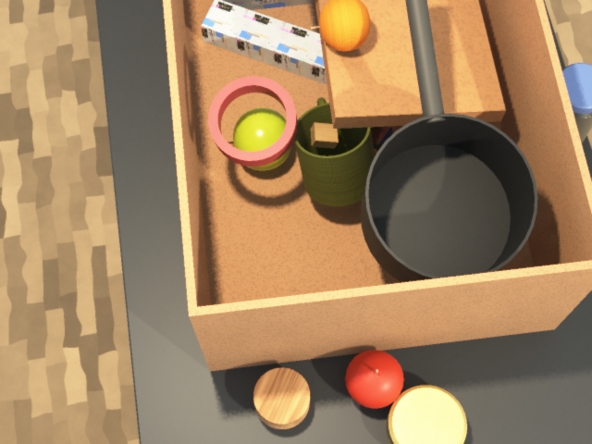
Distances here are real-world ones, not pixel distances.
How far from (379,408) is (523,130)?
36.0cm

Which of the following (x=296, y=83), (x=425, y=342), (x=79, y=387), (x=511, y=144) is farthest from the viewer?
(x=79, y=387)

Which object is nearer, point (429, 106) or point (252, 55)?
point (429, 106)

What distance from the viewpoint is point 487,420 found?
1.04m

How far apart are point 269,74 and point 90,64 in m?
0.92

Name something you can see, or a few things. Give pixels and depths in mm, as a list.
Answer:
- pot [445,186]: 1013 mm
- mug [334,171]: 1025 mm

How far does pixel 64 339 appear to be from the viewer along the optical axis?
178.3cm

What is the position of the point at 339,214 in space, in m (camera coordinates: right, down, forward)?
(0.052, -0.010, 1.130)

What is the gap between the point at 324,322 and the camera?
93.1 cm

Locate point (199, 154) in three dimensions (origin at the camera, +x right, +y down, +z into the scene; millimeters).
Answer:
(-121, -85, 1161)

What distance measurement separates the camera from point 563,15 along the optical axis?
6.750ft

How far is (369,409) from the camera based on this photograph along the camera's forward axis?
3.423ft

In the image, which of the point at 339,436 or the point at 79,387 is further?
the point at 79,387

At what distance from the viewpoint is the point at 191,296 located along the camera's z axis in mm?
864

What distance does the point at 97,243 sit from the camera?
1.86 meters

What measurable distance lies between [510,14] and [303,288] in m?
0.40

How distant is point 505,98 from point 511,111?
0.03m

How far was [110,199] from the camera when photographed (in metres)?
1.89
